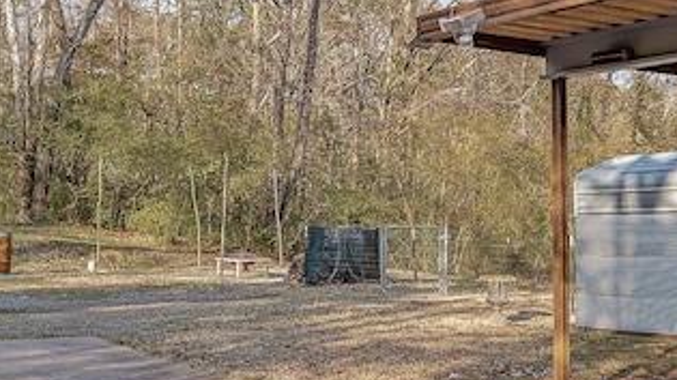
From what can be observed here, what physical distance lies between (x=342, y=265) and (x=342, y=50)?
53.1 feet

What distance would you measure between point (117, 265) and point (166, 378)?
1341cm

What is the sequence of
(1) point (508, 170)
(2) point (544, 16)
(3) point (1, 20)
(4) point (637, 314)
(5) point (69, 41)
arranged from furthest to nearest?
(3) point (1, 20), (5) point (69, 41), (1) point (508, 170), (4) point (637, 314), (2) point (544, 16)

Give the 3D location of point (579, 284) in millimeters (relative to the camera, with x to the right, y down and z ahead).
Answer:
(2670, 1064, 11446)

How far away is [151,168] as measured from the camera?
24633 millimetres

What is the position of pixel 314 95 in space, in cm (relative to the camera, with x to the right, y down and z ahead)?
(-76, -295, 3105)

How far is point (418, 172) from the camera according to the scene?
23.8 meters

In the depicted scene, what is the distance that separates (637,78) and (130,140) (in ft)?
38.7

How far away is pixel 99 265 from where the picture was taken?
20714 millimetres

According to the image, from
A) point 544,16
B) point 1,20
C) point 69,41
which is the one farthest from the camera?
point 1,20

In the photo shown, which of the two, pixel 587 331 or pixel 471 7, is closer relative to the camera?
pixel 471 7

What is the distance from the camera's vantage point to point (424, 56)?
29.4 meters

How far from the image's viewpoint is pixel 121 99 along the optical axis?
26.0m

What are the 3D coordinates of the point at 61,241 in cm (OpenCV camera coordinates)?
(-619, 115, 2155)

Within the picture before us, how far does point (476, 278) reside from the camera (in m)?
20.5

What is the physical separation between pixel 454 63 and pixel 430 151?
23.7 feet

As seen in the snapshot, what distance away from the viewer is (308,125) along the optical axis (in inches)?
1026

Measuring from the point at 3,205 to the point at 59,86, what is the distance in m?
3.60

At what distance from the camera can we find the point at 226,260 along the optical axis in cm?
1933

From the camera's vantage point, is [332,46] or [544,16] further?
[332,46]

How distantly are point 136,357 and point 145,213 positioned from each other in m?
15.6

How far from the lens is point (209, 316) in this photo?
12.2m

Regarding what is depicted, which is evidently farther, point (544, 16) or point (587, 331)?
point (587, 331)
